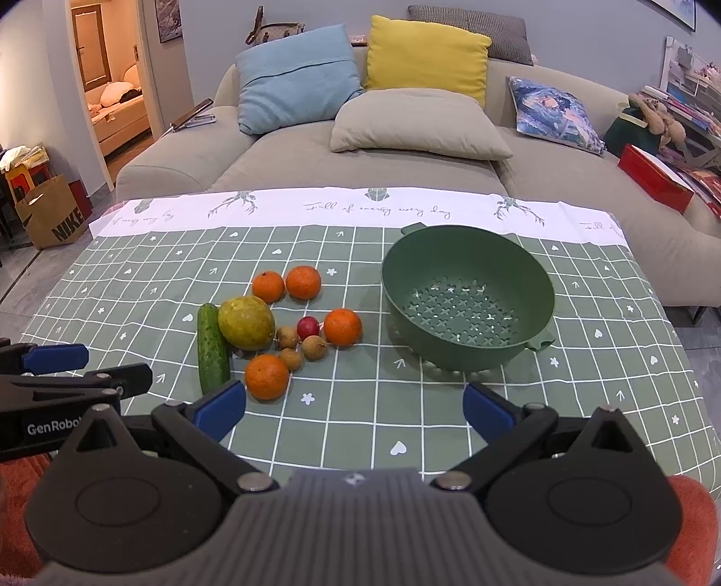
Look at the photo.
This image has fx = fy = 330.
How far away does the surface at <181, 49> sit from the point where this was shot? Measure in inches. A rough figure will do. It's about 71 in away.
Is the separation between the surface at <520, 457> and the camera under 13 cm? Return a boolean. True
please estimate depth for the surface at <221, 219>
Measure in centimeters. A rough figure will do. Roughly 60 cm from the viewpoint.
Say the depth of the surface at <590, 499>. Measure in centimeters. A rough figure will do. It's about 4 cm away.
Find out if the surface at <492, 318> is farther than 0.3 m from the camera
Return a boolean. True
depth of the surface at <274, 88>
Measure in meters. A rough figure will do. About 0.94 m.
